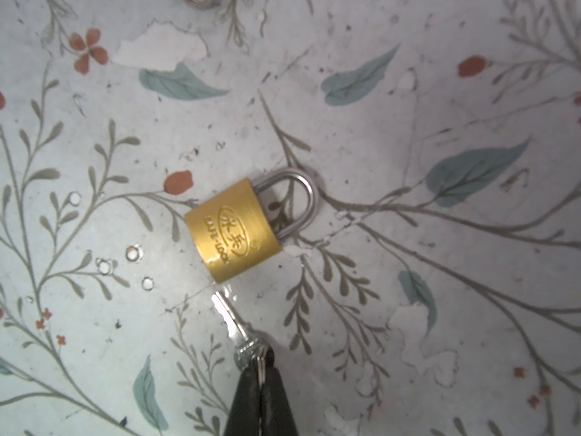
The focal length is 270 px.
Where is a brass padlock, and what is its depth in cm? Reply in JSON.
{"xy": [236, 240], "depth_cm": 8.4}
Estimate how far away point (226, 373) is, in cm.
10.0
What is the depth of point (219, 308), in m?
0.098
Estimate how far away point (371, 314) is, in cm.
9.2
